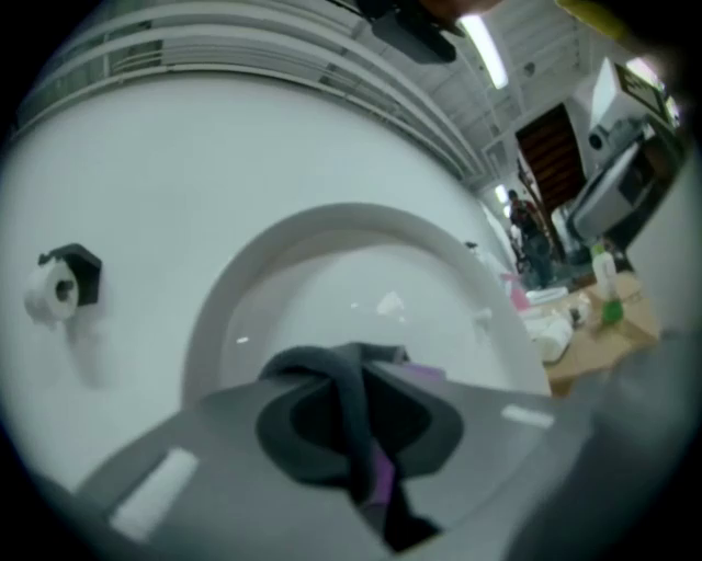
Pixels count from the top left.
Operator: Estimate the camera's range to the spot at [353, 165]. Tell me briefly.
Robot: It's 26.9 inches away.
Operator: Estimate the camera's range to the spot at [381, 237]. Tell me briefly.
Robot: It's 7.0 inches away.
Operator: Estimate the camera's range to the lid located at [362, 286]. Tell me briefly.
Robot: It's 5.7 inches away.
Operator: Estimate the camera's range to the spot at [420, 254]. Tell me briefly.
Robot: It's 7.7 inches away.
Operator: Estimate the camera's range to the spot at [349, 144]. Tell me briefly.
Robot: It's 29.6 inches away.
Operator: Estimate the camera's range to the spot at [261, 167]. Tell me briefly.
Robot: It's 16.8 inches away.
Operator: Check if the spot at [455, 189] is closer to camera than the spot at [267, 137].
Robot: no
